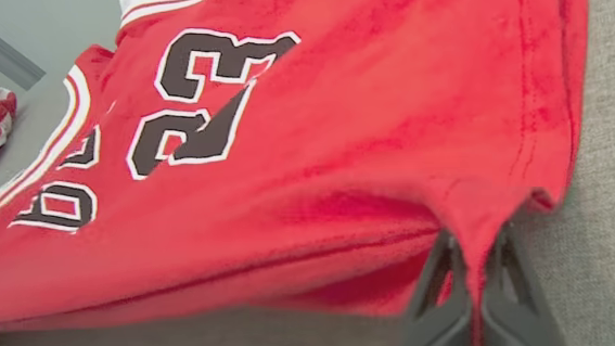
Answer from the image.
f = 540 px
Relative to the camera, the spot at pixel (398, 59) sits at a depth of two hundred twenty-four millimetres.
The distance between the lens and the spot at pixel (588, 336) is one hundred twenty-nine millimetres.
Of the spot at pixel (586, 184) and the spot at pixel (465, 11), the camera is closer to the spot at pixel (586, 184).
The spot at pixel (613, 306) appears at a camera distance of one hundred twenty-eight millimetres.
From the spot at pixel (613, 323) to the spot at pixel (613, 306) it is five millimetres.
